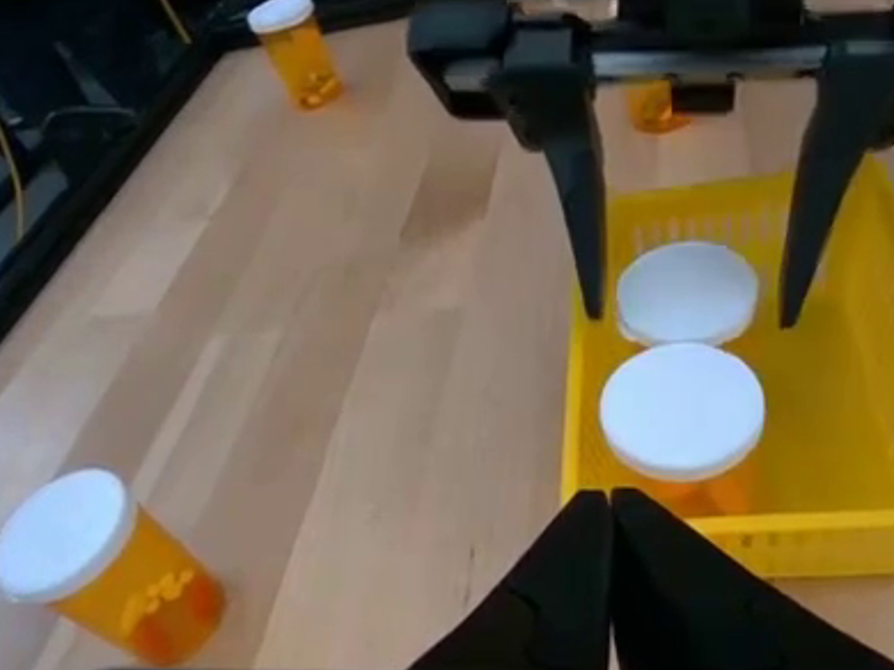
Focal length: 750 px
**Tell me the width of the white cap at (681, 404) in the real world. [inches]**
1.7 in

**please estimate depth for the white cap at (681, 404)
[inches]**
8.1 in

**What's the length of the vector from the basket at (876, 464) to the white cap at (681, 404), in inches?**
3.6 in

**Depth estimate for the basket, please. [inches]**
9.9 in

